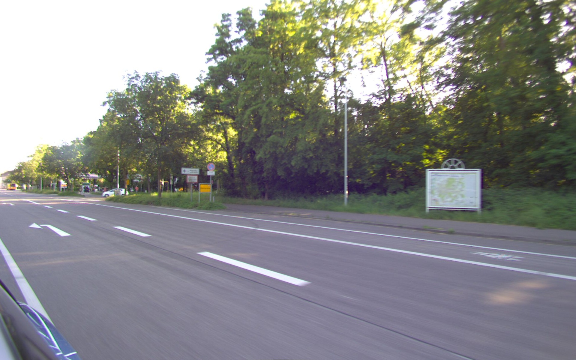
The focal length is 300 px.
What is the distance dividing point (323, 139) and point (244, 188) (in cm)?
1207

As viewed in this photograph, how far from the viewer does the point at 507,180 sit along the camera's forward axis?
59.5 feet

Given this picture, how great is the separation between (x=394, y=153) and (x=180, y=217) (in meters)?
14.3

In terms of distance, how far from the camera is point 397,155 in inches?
834

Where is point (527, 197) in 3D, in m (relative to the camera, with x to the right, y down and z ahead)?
(11.68, 0.87, 14.35)

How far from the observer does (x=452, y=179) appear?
1549 cm

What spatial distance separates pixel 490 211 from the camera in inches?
587

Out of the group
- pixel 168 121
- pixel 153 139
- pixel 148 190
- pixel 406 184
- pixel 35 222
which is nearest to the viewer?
pixel 35 222

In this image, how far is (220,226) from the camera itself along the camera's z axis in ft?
38.8

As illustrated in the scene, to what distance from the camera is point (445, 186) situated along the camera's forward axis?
15.6 meters

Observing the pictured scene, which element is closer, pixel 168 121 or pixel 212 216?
pixel 212 216

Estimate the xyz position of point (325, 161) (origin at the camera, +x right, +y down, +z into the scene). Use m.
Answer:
(3.07, -1.22, 22.01)

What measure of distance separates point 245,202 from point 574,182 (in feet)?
72.8

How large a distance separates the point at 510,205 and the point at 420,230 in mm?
5645

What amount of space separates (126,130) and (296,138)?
45.1 ft

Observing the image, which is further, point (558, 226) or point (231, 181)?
point (231, 181)

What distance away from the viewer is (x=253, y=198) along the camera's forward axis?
31.9 meters

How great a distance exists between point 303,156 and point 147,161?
1407 centimetres

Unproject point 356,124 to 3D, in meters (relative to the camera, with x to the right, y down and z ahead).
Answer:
(5.66, -4.07, 23.14)

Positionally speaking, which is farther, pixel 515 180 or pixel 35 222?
pixel 515 180

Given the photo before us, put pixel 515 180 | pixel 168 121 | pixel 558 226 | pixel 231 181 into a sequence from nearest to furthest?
pixel 558 226, pixel 515 180, pixel 168 121, pixel 231 181

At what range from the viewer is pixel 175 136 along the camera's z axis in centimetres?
2515

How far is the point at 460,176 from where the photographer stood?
15375 mm
